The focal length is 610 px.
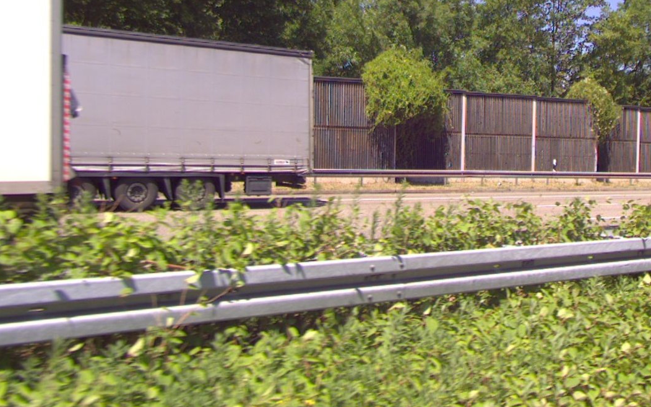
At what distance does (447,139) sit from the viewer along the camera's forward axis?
28.3m

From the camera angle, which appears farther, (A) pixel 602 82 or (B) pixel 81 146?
(A) pixel 602 82

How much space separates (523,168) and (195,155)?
22166 mm

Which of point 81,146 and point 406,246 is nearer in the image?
point 406,246

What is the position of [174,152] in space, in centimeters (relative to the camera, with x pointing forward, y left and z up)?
(785, 182, 61)

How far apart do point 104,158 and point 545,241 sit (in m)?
5.26

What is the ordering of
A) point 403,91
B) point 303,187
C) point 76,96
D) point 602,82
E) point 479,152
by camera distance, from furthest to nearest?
point 602,82 > point 479,152 > point 403,91 > point 76,96 > point 303,187

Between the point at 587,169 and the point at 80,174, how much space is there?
26715 millimetres

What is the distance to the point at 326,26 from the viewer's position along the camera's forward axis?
2789 centimetres

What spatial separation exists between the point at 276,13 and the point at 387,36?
566 cm

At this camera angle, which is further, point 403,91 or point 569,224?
point 403,91

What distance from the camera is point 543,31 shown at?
104 ft

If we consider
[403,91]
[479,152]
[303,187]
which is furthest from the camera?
[479,152]

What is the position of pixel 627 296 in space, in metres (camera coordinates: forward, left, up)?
(4.63, -2.40, -0.72)

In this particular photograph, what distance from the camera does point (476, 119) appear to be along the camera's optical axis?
28680 mm

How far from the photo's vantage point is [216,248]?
3875mm

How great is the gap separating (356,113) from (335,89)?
0.85 meters

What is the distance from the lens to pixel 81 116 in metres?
7.44

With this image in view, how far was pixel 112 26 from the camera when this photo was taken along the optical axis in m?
7.46

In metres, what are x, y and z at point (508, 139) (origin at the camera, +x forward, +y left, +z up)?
(29.23, -9.11, 3.02)

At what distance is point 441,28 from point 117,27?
82.0 ft

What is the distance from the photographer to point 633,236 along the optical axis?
5.06m

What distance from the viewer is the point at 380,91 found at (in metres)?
25.0
